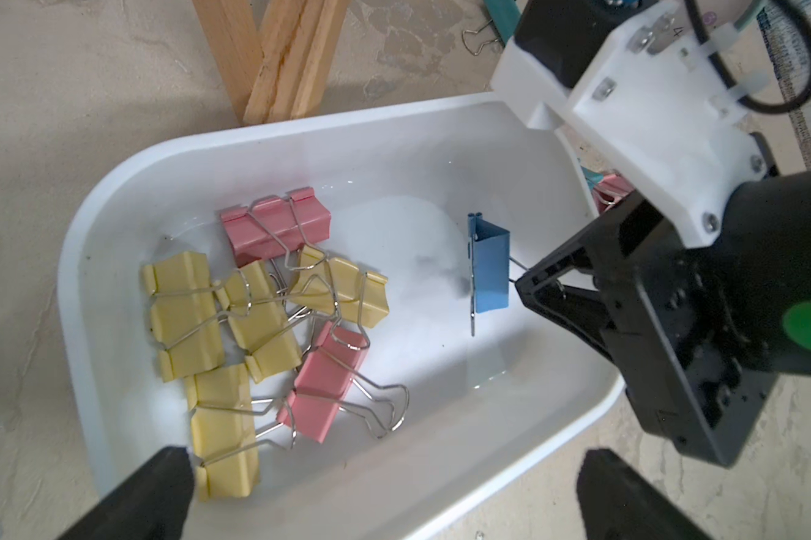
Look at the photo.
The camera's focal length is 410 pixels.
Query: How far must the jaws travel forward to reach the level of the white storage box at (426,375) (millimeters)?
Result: It's 114 millimeters.
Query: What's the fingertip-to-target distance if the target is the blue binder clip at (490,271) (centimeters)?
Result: About 16.7 centimeters from the blue binder clip at (490,271).
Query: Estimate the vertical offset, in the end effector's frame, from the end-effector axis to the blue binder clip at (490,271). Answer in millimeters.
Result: The TCP, moving up or down in the end effector's frame to center on the blue binder clip at (490,271), needs to go 42 millimeters down.
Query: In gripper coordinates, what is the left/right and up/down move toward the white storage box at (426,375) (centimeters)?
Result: The sideways and vertical offset from the gripper's axis to the white storage box at (426,375) is 2.0 centimeters right and 8.6 centimeters down.
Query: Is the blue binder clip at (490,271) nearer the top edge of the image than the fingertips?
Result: Yes.
